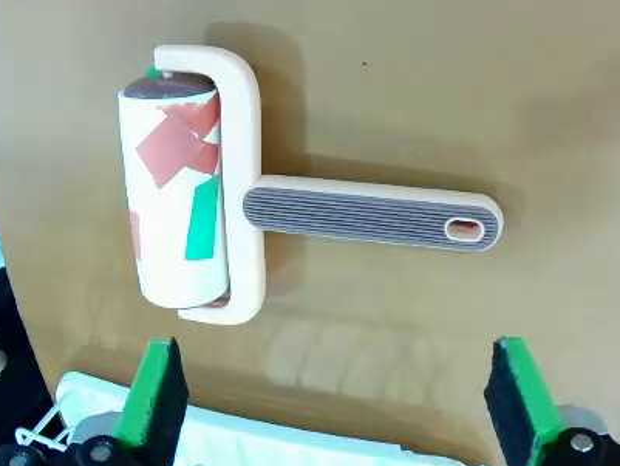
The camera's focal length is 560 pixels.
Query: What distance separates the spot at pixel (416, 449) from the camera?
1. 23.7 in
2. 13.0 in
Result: 2.
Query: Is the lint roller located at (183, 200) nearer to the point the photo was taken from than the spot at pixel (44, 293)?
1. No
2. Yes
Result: 2.
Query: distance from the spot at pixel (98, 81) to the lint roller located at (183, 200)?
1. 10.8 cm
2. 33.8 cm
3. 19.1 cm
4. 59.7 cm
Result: 1.
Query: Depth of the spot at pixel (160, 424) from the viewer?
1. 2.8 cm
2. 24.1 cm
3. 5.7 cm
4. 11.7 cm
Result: 4.
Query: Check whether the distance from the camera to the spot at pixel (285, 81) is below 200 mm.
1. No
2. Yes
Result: 1.
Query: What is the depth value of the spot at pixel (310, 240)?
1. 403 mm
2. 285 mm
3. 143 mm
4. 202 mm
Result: 2.
